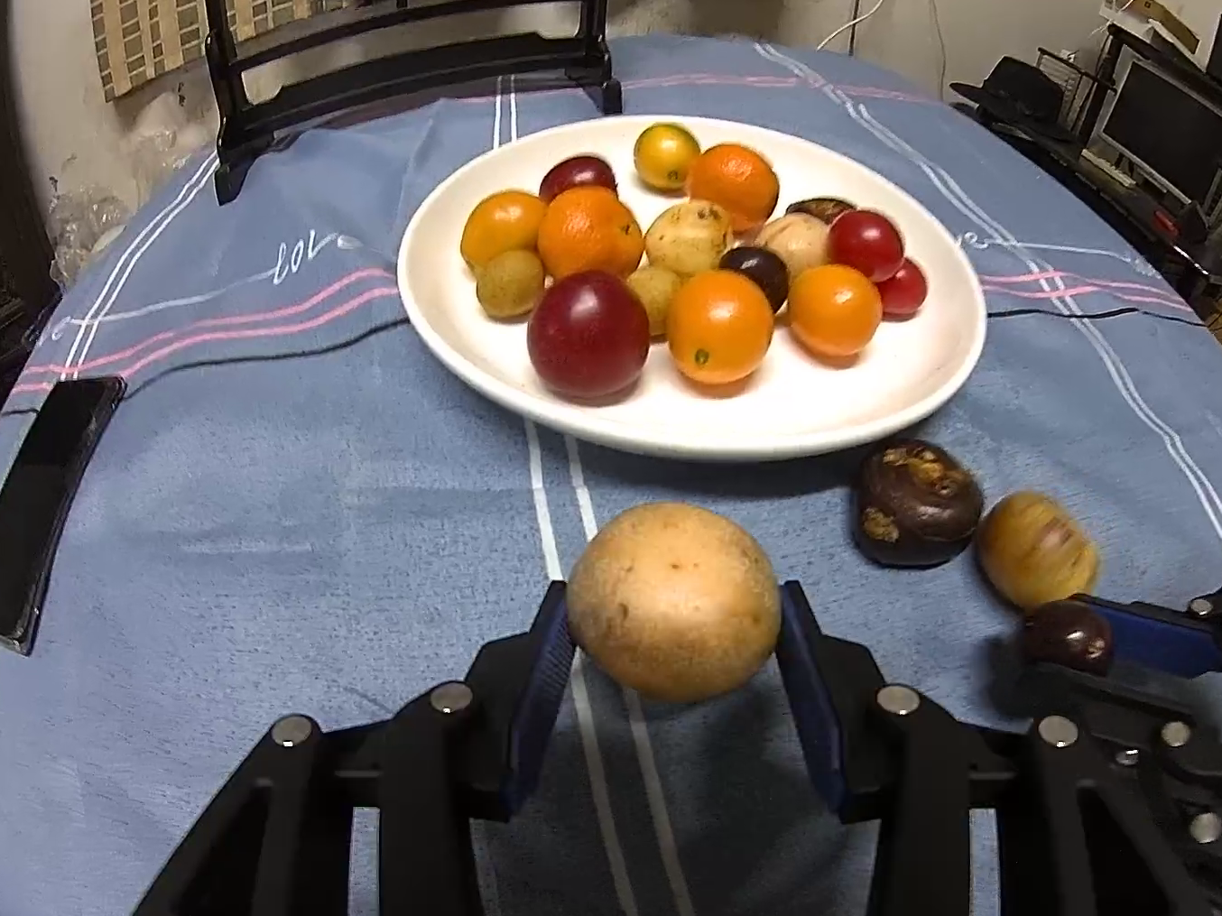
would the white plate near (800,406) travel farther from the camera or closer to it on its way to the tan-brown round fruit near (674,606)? Closer.
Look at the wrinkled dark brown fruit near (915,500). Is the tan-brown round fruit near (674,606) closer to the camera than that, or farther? Closer.
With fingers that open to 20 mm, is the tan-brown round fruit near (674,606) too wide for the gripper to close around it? Yes.
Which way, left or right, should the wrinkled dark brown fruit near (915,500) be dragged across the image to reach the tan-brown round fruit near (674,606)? Left.
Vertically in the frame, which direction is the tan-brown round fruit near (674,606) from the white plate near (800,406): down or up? Down.
